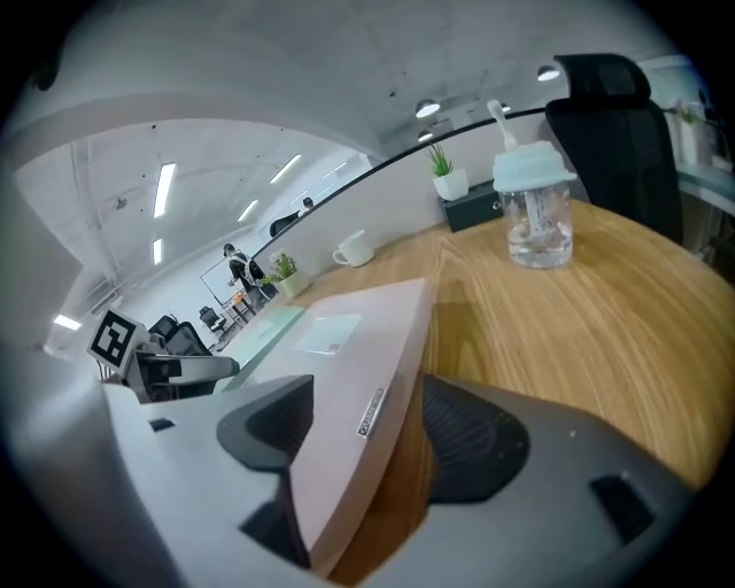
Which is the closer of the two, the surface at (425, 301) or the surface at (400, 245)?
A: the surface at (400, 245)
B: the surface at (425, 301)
B
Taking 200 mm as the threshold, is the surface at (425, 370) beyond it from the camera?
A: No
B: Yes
A
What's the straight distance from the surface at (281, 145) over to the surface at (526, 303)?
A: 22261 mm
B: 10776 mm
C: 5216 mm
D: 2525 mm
C
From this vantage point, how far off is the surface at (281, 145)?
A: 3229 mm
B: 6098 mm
A
